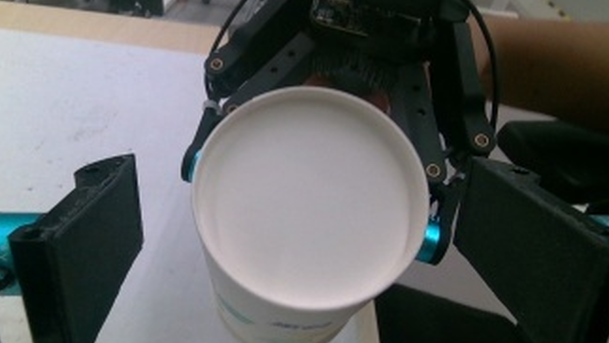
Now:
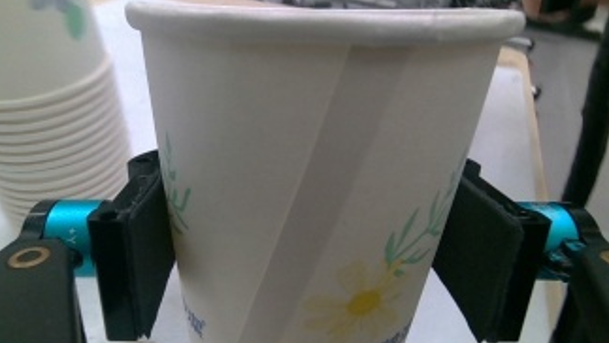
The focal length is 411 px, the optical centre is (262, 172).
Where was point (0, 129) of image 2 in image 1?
out of view
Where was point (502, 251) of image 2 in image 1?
on the gripper
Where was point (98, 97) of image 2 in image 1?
out of view
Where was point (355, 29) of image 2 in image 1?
moved
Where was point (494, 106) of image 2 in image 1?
hidden
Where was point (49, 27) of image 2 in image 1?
out of view
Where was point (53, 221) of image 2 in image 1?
on the gripper
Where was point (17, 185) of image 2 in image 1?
out of view
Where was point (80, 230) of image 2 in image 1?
on the gripper
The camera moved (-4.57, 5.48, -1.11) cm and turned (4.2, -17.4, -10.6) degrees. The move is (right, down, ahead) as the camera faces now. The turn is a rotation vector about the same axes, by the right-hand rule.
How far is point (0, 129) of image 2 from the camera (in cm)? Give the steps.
Same point in image 1: out of view, so can't triangulate
Depth by eye ≈ 16.6 cm
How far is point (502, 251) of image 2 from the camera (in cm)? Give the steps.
Same point in image 1: it moves with the camera, so can't triangulate
Depth by eye ≈ 7.3 cm
